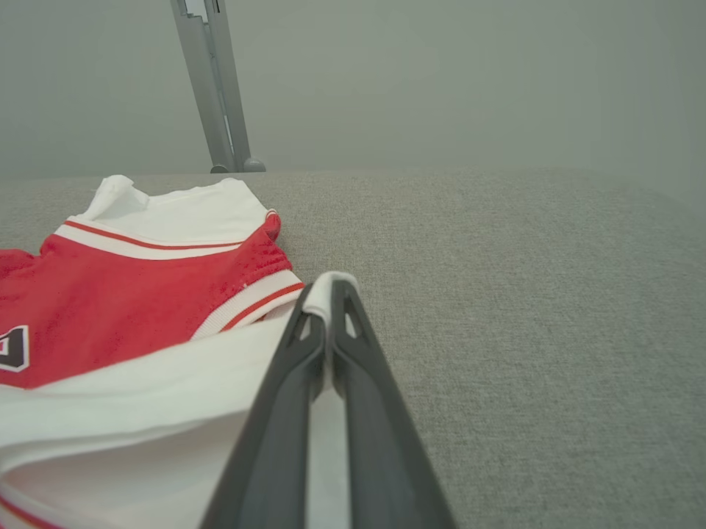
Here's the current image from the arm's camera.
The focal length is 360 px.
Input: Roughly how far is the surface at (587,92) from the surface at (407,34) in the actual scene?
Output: About 11.5 inches apart.
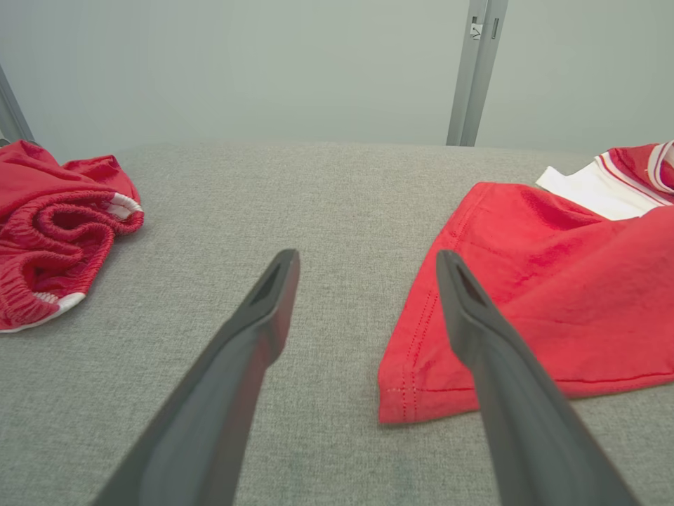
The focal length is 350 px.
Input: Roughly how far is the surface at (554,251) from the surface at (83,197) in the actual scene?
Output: About 13.0 inches apart.
